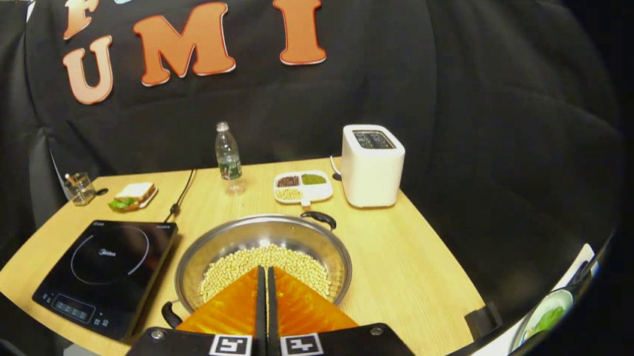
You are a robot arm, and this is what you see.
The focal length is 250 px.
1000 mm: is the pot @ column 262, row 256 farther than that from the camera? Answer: No
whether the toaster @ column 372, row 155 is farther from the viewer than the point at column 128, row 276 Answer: Yes
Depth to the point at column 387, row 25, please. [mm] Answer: That's 730 mm.
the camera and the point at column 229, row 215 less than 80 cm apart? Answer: Yes
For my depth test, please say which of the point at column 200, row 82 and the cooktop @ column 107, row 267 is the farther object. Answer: Farther: the point at column 200, row 82
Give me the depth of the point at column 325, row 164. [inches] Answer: Maybe 32.4 in.
